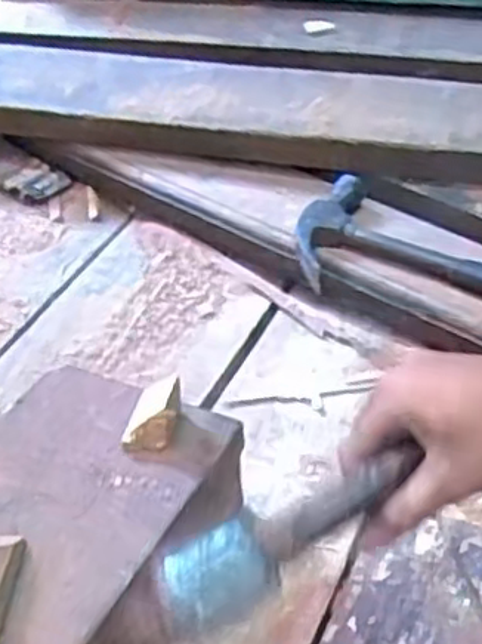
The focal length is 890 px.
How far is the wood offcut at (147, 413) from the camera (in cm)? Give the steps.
Endpoints: (173, 374), (140, 452)
Real size ≈ 5.3 cm
Size in the image = √((173 - 140)² + (452 - 374)²) = 85 px
Distance = focal length · real size / size in the image = 890 · 5.3 / 85 = 55.5 cm
